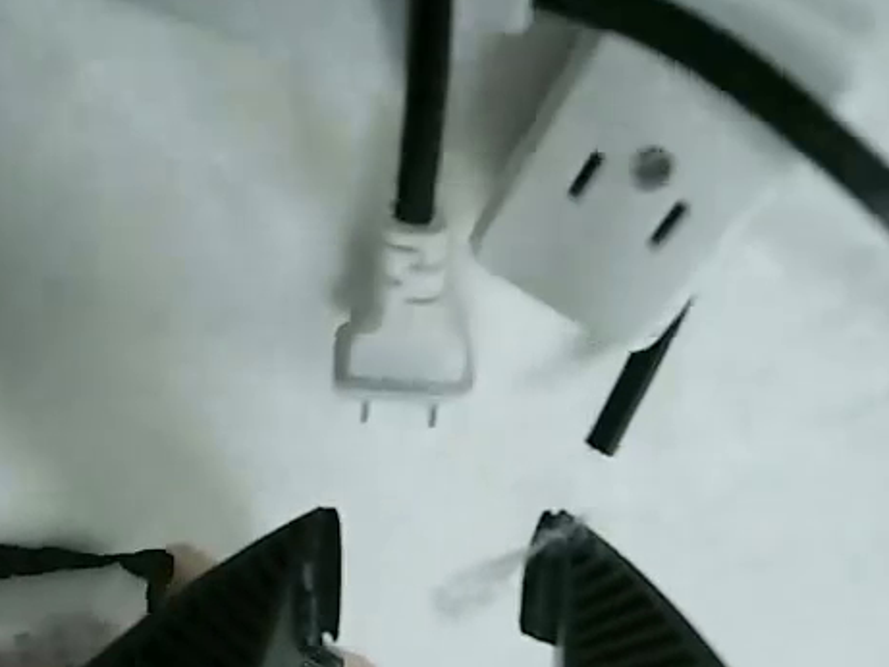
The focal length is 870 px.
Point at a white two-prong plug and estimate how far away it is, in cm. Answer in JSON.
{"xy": [405, 351], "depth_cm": 14.7}
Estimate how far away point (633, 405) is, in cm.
15.2
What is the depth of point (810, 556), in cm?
17.3
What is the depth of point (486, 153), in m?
0.134
